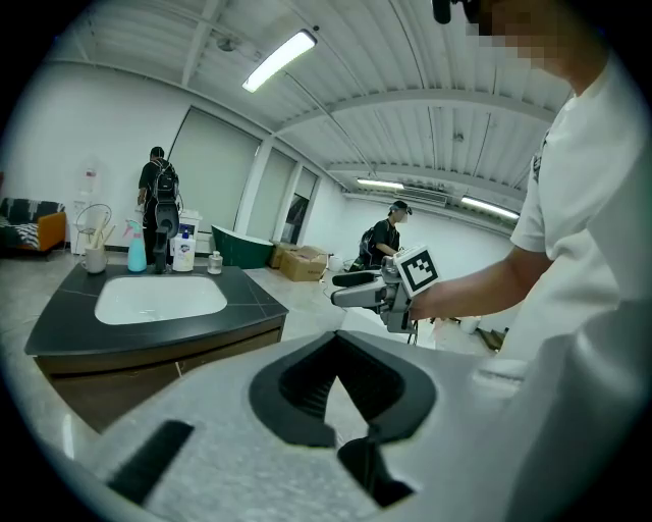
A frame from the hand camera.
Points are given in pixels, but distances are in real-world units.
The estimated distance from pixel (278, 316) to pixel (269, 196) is three hundred forty-nine centimetres.
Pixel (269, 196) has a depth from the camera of three hundred thirty-three centimetres.
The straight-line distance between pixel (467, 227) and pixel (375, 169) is two hundred eighty centimetres.
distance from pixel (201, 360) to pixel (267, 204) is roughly three hundred sixty-two centimetres
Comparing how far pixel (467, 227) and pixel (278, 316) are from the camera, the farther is pixel (467, 227).
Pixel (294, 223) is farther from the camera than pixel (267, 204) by eighty-four centimetres.
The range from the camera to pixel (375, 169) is three hundred thirteen centimetres.
